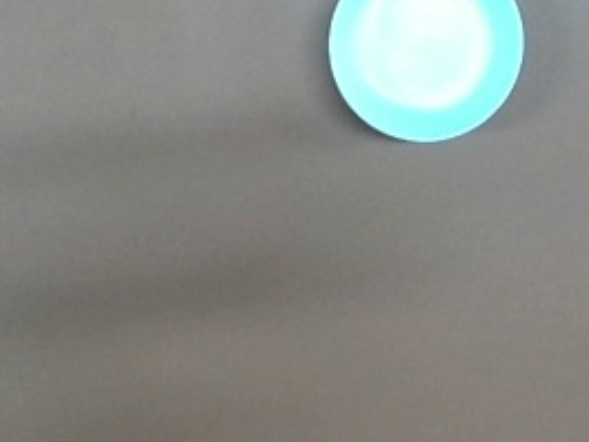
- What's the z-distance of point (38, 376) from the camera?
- 640 millimeters.
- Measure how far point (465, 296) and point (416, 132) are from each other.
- 126 millimeters.
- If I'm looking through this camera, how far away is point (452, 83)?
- 569 millimeters.
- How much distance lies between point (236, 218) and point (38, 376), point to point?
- 187 millimeters.
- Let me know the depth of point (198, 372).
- 631 millimeters.
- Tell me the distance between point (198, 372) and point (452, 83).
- 273 millimeters.
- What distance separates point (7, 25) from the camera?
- 585 millimeters.
